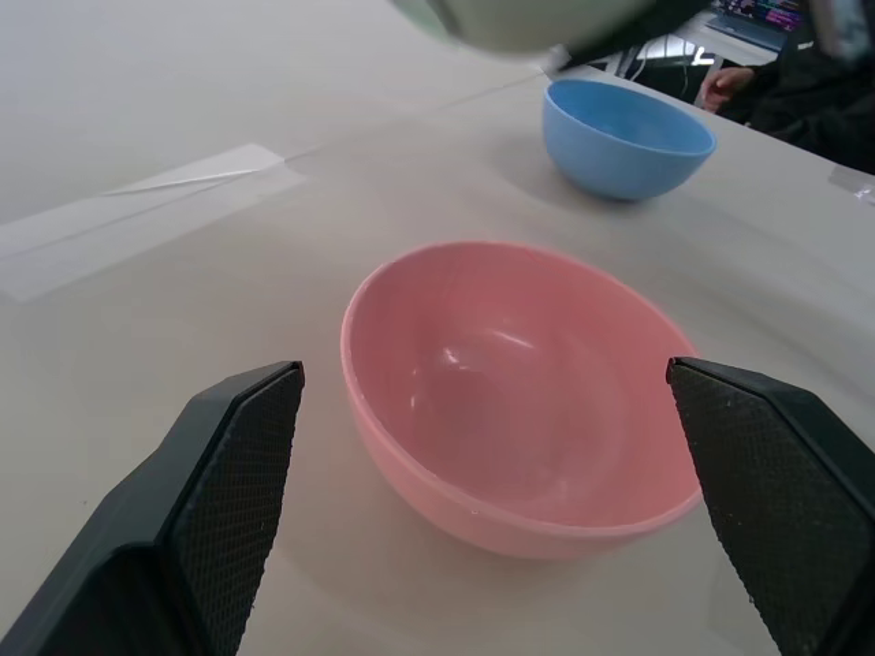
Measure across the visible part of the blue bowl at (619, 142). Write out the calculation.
Actual size ≈ 11.1 cm
Opposite edges: (543, 124), (700, 163)
Apparent size = √((700 - 543)² + (163 - 124)²) = 162 px
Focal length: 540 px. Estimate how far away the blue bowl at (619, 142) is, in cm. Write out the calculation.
Distance from the camera = focal length × actual size / apparent size = 540 × 11.1 / 162 = 37.0 cm
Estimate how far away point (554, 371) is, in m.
0.243
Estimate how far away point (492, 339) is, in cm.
25.1
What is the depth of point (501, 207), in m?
0.377
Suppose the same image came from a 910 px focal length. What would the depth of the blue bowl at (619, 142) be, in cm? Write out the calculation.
Distance from the camera = focal length × actual size / apparent size = 910 × 11.1 / 162 = 62.4 cm
